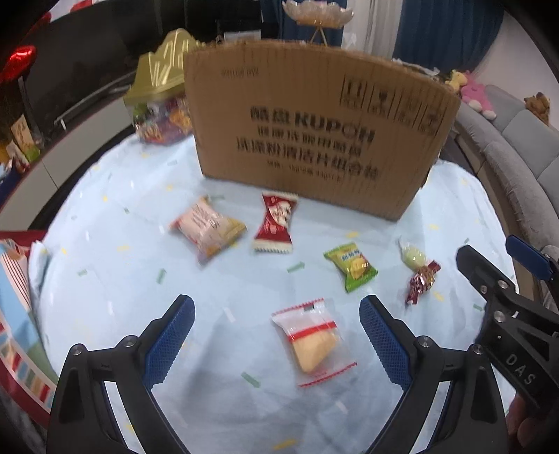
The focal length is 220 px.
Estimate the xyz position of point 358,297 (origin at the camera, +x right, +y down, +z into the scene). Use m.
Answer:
(0.067, 0.050, 0.163)

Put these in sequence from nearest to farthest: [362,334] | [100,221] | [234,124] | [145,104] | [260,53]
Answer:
[260,53] → [362,334] → [234,124] → [100,221] → [145,104]

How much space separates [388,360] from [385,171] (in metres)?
0.15

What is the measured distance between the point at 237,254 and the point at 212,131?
0.12m

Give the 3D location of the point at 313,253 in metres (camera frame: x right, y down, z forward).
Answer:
(0.032, 0.014, 0.187)

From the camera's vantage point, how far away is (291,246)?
0.19 m

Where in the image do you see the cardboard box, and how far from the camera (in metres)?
(314, 129), 0.156 metres

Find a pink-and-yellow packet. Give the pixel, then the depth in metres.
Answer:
(208, 232), 0.167 metres

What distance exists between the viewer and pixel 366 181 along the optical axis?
18.1 cm

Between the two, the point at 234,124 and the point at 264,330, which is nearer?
the point at 264,330

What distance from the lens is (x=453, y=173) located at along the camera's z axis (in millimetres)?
282

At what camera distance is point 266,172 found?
21.0 centimetres

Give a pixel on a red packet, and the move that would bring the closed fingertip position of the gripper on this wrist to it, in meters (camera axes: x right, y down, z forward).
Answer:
(277, 224), offset (0.000, -0.046, 0.052)

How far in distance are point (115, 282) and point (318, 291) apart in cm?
18.8

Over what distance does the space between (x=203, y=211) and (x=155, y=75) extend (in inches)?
9.71

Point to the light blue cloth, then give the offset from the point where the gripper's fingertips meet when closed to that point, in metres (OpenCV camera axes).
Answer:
(105, 297), offset (-0.162, 0.022, 0.019)

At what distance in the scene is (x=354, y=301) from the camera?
161mm

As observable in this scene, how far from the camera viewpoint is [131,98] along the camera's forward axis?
0.23 m

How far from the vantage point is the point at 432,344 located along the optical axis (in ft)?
0.20

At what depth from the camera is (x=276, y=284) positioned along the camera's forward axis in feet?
0.56

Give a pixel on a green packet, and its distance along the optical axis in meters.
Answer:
(350,267), 0.164 meters

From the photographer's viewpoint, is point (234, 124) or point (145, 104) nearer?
point (234, 124)
